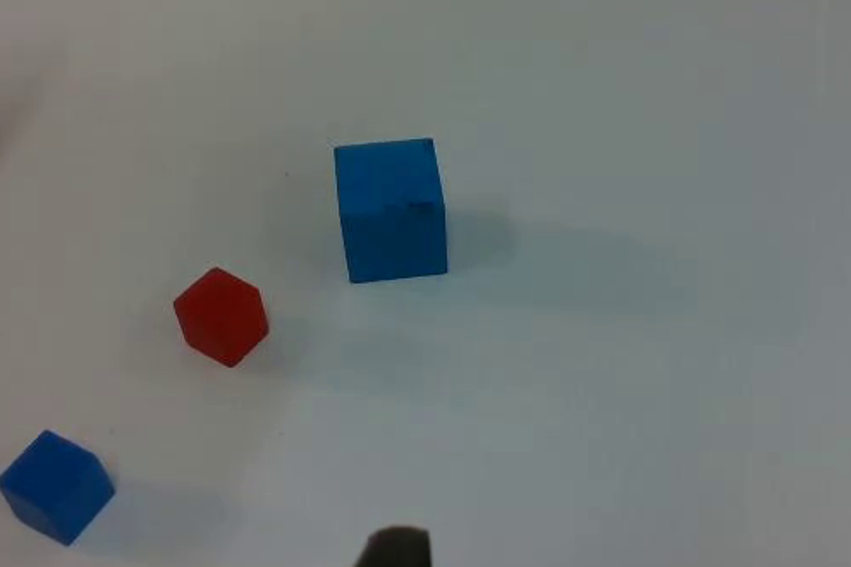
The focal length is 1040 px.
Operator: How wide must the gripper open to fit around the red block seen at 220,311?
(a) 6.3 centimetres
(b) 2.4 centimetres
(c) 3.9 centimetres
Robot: (c)
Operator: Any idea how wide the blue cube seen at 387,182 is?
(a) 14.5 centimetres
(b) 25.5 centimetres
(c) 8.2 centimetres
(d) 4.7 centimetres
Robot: (d)
